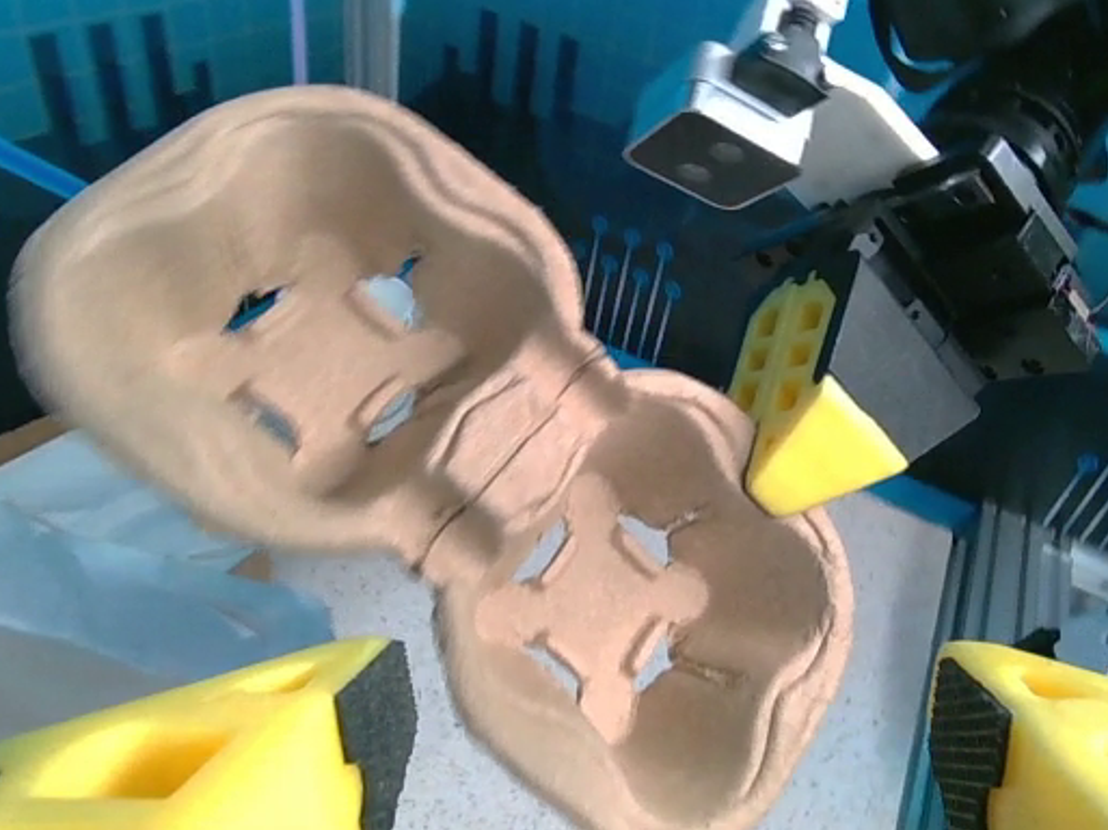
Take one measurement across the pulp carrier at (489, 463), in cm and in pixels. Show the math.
Physical size ≈ 21.0 cm
Opposite edges: (114, 171), (819, 719)
Apparent size = √((819 − 114)² + (719 − 171)²) = 893 px
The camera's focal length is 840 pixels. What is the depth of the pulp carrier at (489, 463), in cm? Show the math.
Depth = focal length × physical size / apparent size = 840 × 21.0 / 893 = 19.8 cm
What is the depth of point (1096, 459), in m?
0.769
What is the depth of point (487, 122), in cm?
85.2
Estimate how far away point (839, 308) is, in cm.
21.9
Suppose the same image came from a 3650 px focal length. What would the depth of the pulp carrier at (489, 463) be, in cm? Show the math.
Depth = focal length × physical size / apparent size = 3650 × 21.0 / 893 = 85.8 cm
